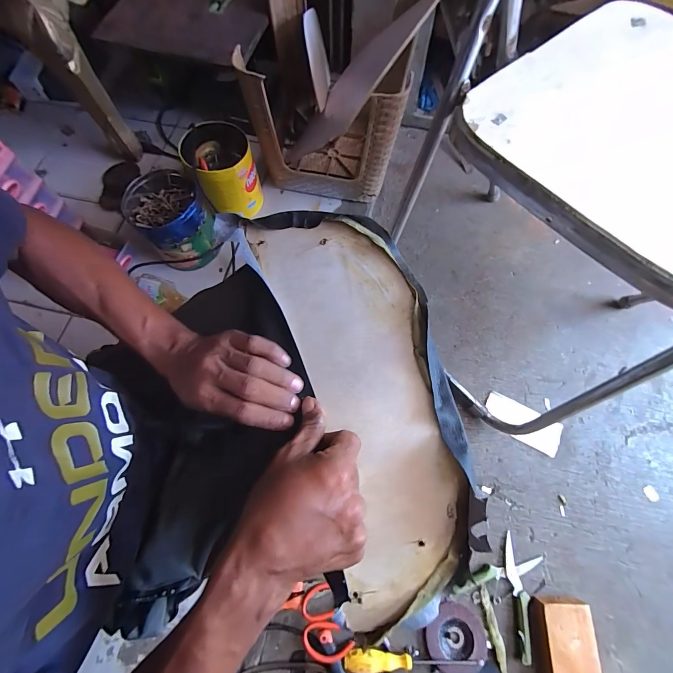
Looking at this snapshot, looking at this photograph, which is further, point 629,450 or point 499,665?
point 629,450

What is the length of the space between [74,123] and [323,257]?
99.2 centimetres

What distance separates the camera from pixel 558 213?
1.203 feet

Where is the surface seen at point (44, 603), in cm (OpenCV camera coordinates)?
(-19.4, 17.8, 22.1)

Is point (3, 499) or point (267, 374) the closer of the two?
point (3, 499)

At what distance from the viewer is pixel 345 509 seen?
23.4 cm

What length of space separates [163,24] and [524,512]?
3.902 feet

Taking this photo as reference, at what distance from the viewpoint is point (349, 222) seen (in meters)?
0.361

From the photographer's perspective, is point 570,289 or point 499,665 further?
point 570,289

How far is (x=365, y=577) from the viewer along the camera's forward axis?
0.291 metres

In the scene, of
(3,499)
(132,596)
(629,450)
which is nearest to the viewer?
(3,499)

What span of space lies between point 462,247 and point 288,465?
739mm

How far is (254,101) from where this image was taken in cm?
62.3

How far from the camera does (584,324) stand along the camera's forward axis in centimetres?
75.4

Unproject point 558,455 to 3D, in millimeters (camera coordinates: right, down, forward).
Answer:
(442, 237, 654)

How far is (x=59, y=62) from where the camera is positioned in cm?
64.1

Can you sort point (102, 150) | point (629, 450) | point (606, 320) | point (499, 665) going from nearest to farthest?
point (499, 665), point (629, 450), point (606, 320), point (102, 150)

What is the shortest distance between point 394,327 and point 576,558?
2.015 feet

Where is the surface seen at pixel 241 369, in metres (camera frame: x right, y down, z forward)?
(-0.084, 0.030, 0.297)

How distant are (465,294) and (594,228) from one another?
0.437m

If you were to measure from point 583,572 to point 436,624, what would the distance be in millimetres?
279

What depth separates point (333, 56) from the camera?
104.0 centimetres

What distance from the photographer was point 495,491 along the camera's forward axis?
631mm
